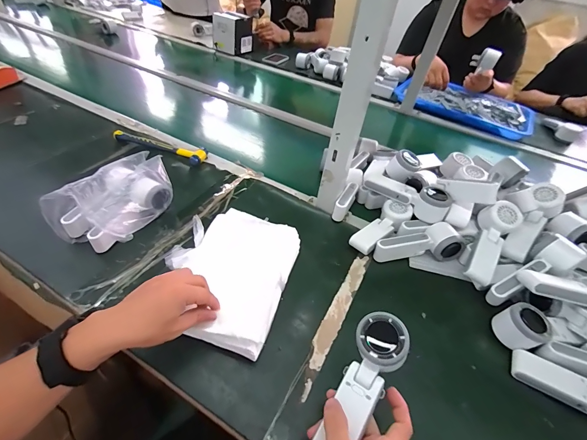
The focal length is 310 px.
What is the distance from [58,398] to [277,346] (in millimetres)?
256

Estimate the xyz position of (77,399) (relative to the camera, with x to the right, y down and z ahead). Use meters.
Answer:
(-0.435, 0.361, 0.614)

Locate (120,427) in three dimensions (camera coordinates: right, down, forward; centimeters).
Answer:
(-34.8, 41.5, 61.7)

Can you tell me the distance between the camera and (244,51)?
4.444 ft

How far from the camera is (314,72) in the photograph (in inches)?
50.65

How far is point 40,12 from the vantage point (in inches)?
62.69

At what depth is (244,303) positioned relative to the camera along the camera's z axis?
44.4cm

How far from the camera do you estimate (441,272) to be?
1.901 ft

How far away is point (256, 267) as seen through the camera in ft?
1.619

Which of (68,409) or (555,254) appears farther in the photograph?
(68,409)

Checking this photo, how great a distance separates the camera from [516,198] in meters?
0.573

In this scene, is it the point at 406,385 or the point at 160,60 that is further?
the point at 160,60

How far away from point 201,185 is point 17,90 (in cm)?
70.5

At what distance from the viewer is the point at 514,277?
51.2 centimetres

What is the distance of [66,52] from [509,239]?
5.423 feet

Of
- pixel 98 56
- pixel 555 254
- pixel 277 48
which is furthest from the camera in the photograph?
pixel 277 48

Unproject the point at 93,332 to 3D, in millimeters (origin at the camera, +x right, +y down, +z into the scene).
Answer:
(-209, 117, 318)

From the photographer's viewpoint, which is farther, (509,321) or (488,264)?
(488,264)

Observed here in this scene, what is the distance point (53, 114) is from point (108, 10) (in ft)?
4.042

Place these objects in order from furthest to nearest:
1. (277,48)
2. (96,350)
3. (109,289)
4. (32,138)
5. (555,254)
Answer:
(277,48)
(32,138)
(555,254)
(109,289)
(96,350)

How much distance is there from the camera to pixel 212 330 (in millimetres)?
407

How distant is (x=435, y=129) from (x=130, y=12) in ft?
5.373

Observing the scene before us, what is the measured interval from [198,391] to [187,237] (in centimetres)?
25.7
